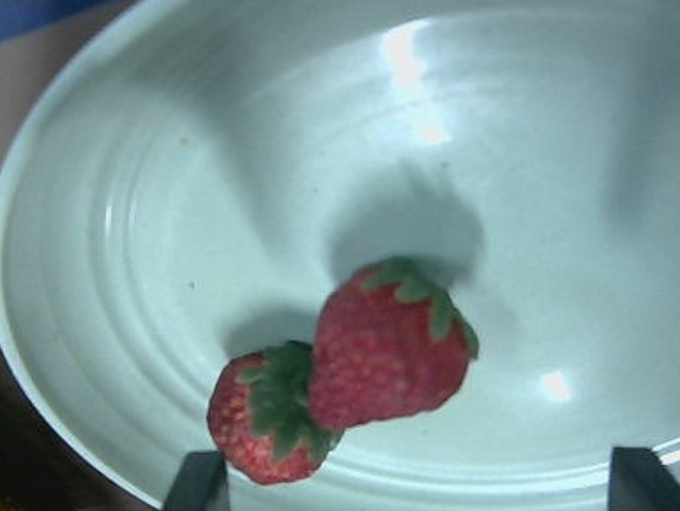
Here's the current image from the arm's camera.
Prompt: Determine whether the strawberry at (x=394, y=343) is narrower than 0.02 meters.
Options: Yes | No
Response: No

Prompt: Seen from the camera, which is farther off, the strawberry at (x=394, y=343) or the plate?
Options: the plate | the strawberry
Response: the strawberry

